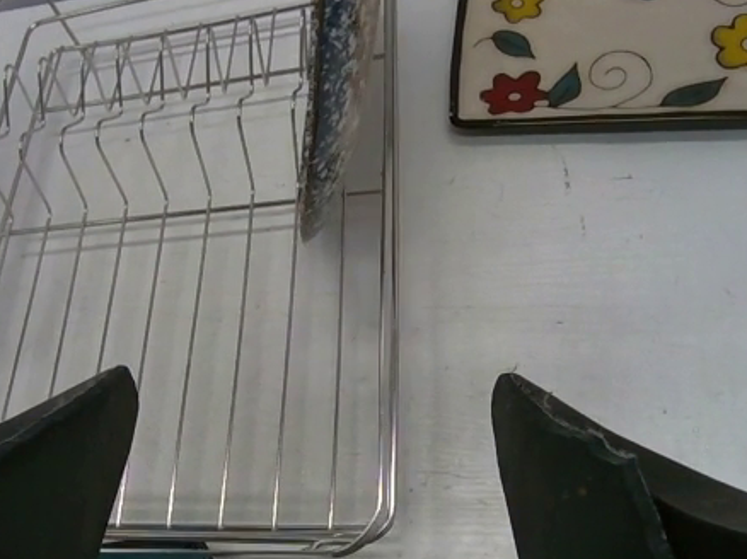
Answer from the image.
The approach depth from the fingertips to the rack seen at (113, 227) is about 27 centimeters.
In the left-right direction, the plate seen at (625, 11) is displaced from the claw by 19 centimeters to the right.
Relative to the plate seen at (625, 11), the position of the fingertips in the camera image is lower.
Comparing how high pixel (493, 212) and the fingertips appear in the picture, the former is higher.
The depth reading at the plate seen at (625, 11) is 43 centimeters.
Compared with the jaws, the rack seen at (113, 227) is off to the left.
